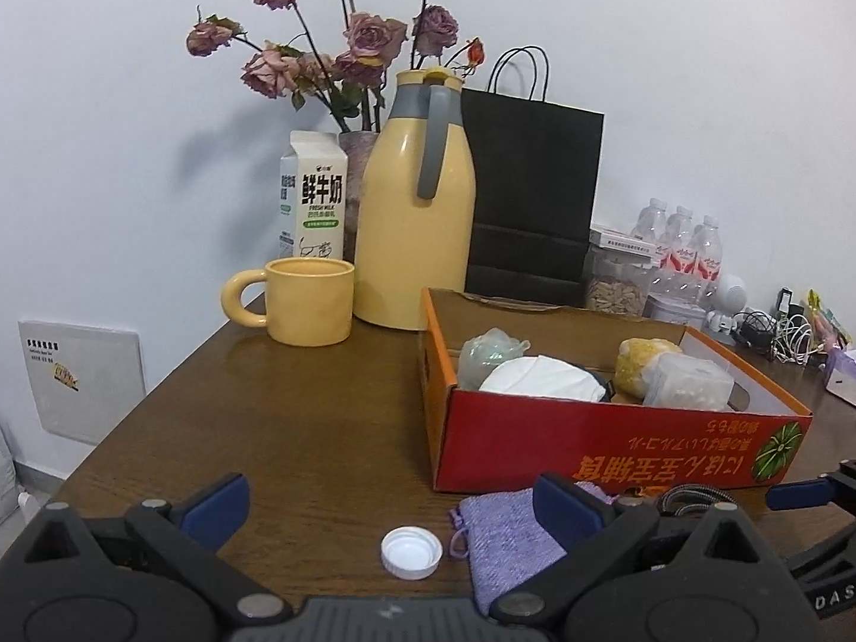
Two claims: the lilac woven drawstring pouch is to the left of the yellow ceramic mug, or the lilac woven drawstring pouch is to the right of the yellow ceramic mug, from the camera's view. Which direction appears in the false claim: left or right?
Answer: Left
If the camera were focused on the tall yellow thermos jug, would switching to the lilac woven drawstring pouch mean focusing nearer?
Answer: Yes
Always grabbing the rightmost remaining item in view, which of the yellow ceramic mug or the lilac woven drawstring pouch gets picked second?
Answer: The yellow ceramic mug
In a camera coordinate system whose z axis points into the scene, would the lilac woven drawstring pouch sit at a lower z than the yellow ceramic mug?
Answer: Yes
